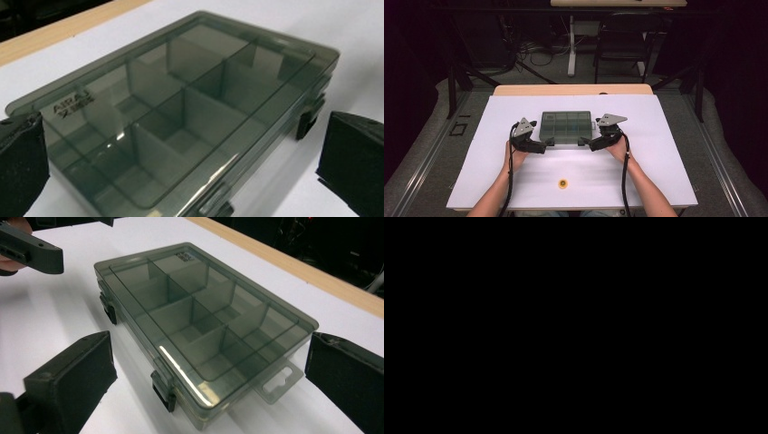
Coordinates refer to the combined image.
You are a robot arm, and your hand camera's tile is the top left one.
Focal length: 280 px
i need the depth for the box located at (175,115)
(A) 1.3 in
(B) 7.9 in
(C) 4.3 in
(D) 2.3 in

B

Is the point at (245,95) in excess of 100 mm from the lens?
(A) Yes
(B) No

A

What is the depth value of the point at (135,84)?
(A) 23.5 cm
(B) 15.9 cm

A

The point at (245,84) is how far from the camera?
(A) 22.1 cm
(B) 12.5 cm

A

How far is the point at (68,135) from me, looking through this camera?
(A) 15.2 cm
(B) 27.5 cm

A

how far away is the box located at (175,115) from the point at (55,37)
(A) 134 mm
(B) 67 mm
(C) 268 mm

C

